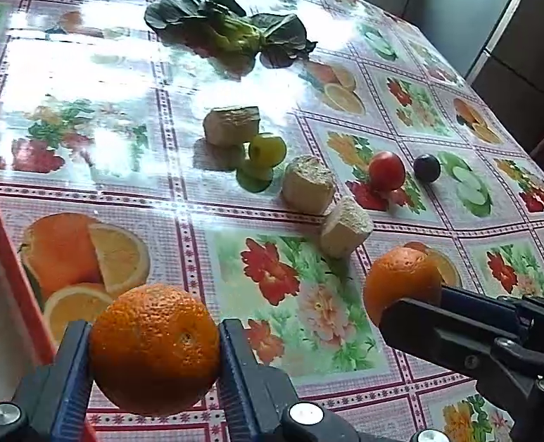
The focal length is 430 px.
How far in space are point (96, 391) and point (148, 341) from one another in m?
0.087

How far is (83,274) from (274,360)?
104 mm

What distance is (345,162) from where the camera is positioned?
0.361 metres

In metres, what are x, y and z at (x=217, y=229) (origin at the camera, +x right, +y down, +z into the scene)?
(-0.032, 0.005, 0.250)

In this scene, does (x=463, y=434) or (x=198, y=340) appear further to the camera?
(x=463, y=434)

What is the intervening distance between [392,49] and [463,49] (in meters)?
1.156

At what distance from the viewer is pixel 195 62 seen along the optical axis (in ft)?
1.197

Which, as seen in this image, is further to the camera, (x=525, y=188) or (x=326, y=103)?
(x=525, y=188)

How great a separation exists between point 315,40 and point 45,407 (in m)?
0.490

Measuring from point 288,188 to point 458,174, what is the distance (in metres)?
0.239

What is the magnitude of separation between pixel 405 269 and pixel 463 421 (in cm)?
15.3

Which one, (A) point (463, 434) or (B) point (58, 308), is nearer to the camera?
(B) point (58, 308)

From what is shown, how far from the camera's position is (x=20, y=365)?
0.488 feet

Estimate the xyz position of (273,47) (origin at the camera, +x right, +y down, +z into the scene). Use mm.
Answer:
(8, -178, 426)

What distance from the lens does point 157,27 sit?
14.71 inches

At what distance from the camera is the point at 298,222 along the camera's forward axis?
11.21 inches

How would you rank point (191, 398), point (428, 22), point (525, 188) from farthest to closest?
point (428, 22), point (525, 188), point (191, 398)

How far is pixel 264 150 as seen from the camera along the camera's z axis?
0.293 meters

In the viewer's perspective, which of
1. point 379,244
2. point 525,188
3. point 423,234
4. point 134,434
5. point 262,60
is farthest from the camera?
point 525,188

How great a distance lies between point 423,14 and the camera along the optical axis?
1.676m

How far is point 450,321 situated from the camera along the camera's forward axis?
0.143 meters

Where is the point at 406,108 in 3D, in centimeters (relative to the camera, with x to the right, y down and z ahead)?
(16.5, -12.9, 48.8)

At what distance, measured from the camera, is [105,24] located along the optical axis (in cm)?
34.8
